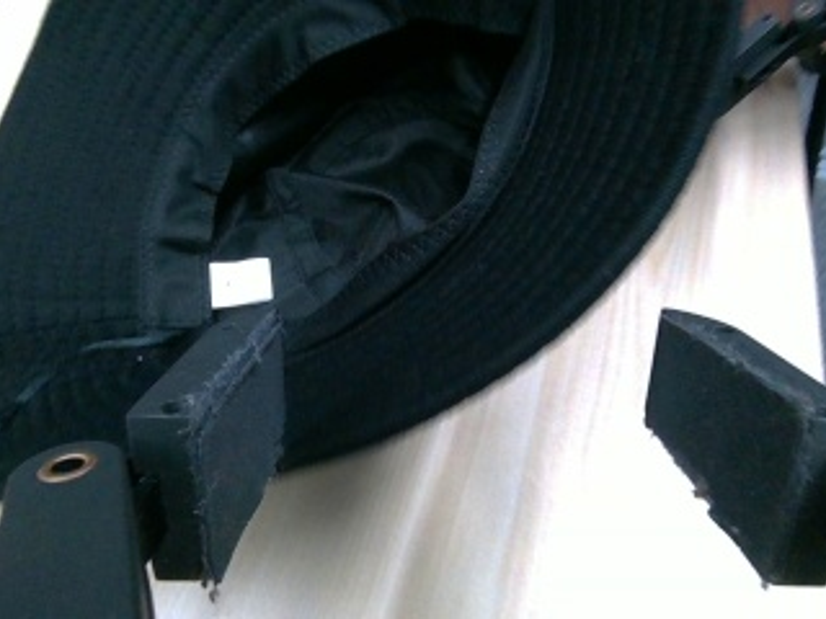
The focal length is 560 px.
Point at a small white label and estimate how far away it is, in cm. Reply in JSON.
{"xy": [241, 282], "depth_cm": 26.6}
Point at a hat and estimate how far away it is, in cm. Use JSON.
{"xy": [434, 148], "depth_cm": 28.2}
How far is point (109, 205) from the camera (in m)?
0.240
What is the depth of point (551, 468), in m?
0.209
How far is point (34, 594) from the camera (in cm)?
4.8
